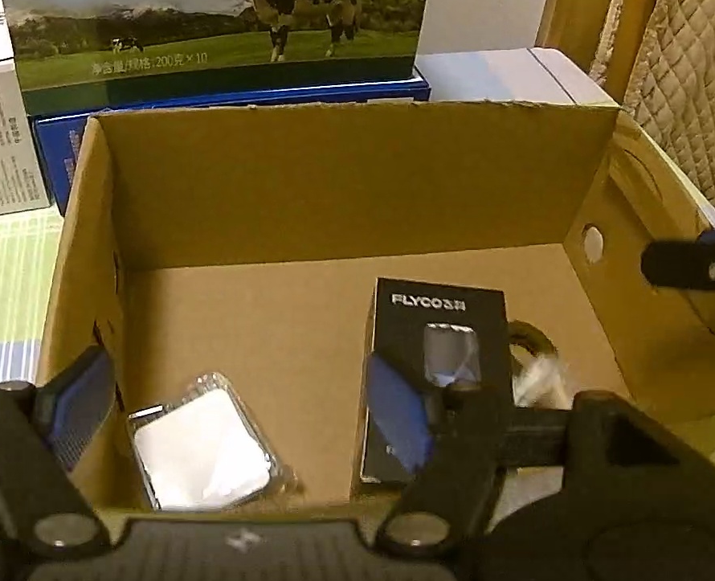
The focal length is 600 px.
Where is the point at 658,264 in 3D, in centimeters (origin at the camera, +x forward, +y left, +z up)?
(21.0, -11.7, 0.6)

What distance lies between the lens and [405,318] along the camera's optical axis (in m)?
0.338

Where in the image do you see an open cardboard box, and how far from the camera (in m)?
(341,178), 0.356 m

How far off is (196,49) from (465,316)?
0.752 feet

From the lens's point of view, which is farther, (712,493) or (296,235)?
(296,235)

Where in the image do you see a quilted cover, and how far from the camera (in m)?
(702, 58), 0.668 m

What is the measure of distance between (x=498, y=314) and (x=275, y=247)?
15.0 cm

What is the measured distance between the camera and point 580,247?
43.0 cm

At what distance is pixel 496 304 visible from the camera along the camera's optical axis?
351 millimetres

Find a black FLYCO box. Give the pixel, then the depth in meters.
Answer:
[437,347], 0.327 meters

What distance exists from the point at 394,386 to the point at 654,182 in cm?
28.1

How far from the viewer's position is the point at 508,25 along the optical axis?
2.403 feet

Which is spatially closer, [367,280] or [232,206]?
[232,206]

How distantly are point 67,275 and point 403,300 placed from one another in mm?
190

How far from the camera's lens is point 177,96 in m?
0.362

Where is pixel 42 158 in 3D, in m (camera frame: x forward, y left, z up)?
(0.370, 0.219, 0.090)

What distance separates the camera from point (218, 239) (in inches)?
14.76

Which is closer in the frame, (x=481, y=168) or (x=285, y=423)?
(x=285, y=423)

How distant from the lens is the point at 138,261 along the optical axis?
0.375 meters

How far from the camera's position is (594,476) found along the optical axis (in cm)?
7.5
